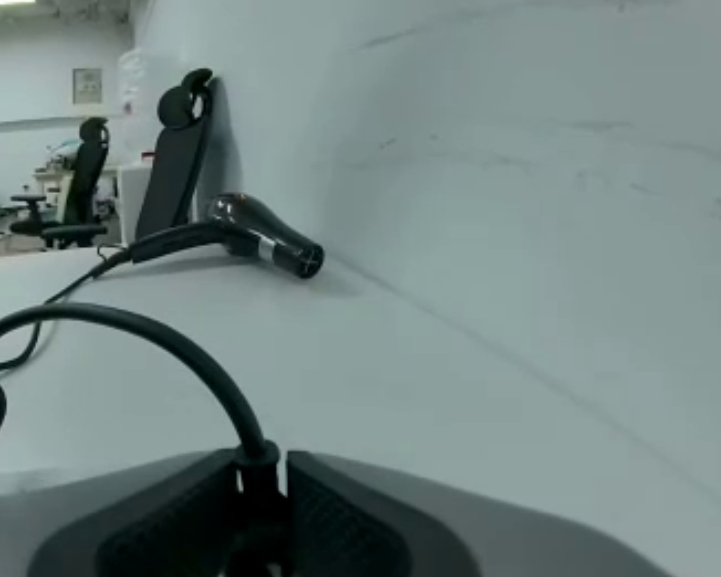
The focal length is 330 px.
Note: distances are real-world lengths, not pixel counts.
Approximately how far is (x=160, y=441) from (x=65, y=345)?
0.144 metres

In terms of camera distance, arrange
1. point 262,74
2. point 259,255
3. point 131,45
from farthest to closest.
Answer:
point 131,45, point 262,74, point 259,255

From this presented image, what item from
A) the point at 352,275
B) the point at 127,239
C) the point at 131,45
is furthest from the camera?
the point at 131,45

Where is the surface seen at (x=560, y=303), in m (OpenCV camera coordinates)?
(0.166, 0.012, 0.271)

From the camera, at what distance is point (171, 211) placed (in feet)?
2.664

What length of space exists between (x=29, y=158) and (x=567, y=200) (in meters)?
5.333

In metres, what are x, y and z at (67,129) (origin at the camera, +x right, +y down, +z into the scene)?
(-3.691, -2.182, 3.038)

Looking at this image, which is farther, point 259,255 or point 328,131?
point 328,131

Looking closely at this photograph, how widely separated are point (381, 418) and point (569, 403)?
16.0 centimetres

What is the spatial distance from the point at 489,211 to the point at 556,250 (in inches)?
2.80

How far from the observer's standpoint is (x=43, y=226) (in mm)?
1483

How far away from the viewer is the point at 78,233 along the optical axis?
0.935 metres

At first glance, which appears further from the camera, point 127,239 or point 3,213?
point 3,213

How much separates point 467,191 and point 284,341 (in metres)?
0.225

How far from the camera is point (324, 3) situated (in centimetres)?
43.0

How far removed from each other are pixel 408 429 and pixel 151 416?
162 millimetres

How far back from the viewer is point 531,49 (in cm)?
24.8

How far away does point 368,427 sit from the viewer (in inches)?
7.99

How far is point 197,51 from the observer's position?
38.57 inches

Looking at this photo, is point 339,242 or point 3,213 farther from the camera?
point 3,213

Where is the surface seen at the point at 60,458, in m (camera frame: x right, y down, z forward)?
(-0.156, 0.095, 0.121)

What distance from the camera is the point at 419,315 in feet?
1.198

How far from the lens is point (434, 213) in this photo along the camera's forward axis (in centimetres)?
36.1
